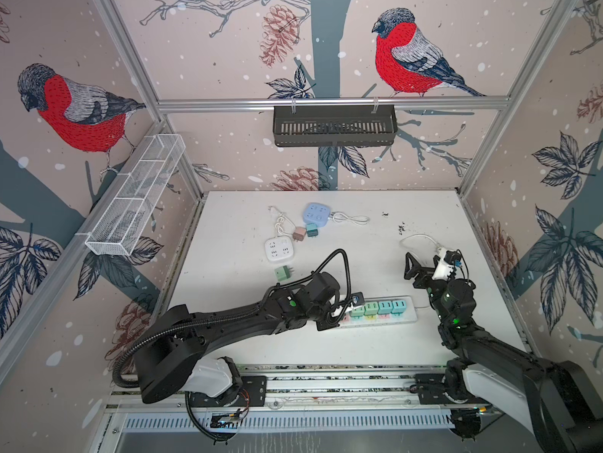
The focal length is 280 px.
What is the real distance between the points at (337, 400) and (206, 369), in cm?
38.1
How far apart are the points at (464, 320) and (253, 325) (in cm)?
50.8
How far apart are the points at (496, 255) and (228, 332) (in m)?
1.014
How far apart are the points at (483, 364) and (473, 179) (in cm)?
84.0
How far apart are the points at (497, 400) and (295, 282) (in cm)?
46.9
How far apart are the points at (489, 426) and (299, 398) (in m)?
0.486
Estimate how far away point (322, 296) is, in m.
0.636
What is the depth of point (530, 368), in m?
0.467
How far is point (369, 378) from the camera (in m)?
0.782
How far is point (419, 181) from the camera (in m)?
1.236
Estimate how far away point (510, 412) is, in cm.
52.0
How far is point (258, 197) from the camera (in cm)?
124.3
